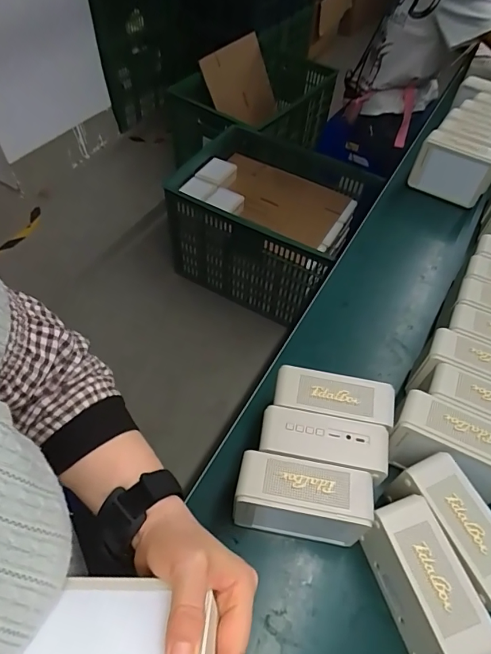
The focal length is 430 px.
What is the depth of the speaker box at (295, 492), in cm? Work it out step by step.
Endpoints: (236, 486), (374, 514)
Real span: about 15.3 cm
Apparent span = sqrt((374 - 236)^2 + (514 - 486)^2) = 141 px
Distance = focal length * real span / apparent span = 430 * 15.3 / 141 = 46.7 cm
